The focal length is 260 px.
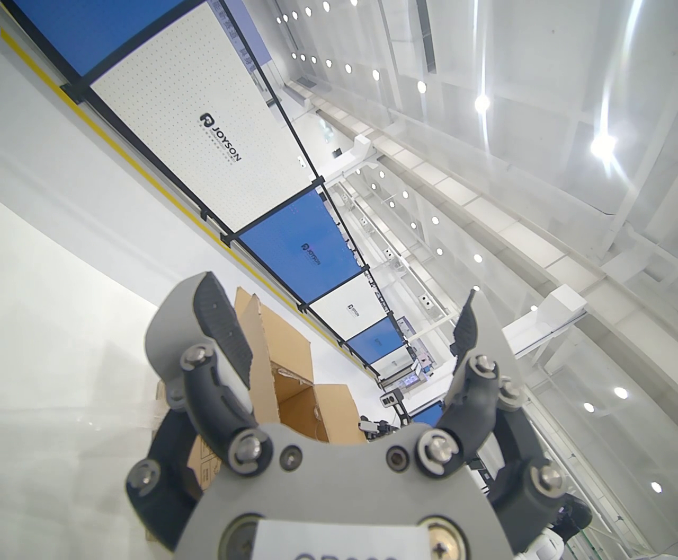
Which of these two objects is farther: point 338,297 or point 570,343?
point 570,343

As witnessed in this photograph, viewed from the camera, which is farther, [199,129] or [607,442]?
[607,442]

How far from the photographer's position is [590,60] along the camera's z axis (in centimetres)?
454.5

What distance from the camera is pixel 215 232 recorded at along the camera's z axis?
2.47 metres

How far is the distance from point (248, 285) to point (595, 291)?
8.33 meters

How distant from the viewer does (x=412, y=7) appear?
6671 millimetres

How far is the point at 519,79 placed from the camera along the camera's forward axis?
5960 millimetres

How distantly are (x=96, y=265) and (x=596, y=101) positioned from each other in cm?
863.2

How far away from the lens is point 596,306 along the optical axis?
605.2 centimetres

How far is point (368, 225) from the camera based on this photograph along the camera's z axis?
1063.2cm

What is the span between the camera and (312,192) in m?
2.58

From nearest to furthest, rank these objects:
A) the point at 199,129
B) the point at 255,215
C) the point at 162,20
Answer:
the point at 162,20, the point at 199,129, the point at 255,215

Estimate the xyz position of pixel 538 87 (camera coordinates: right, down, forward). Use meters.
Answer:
(4.708, -4.707, 5.717)

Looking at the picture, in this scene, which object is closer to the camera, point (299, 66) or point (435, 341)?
point (435, 341)

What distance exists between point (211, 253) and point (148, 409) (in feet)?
6.65

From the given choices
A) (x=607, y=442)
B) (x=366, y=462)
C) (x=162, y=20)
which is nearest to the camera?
(x=366, y=462)

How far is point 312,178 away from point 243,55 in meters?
1.06

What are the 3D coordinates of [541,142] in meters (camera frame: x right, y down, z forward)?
(5.216, -3.680, 6.445)

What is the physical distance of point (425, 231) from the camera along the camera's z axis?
34.910ft

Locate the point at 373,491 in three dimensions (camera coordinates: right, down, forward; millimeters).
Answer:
(8, 63, 73)

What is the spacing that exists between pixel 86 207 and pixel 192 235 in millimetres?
826

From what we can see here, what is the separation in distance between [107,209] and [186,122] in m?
0.93

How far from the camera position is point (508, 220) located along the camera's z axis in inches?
311.78
